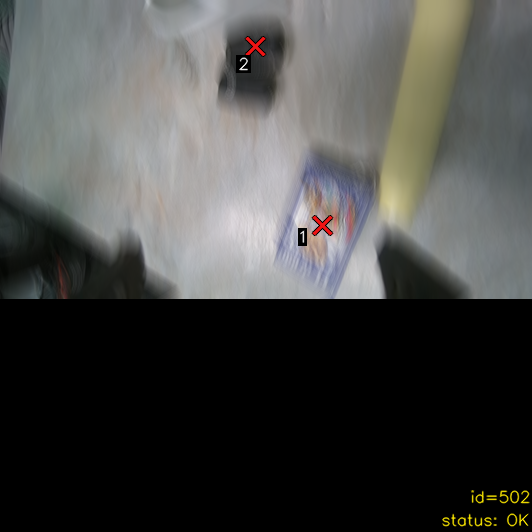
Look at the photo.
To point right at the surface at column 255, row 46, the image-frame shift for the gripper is up.
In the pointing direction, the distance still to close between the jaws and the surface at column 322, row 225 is 94 millimetres.
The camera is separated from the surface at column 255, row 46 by 245 millimetres.
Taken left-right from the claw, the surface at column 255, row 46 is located 6 millimetres to the left.
